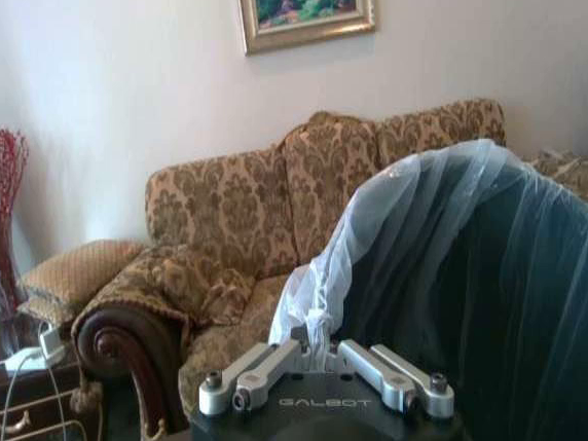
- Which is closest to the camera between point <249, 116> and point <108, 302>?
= point <108, 302>
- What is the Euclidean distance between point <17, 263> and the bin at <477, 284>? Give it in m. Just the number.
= 2.4
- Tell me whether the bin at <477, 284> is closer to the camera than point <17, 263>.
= Yes
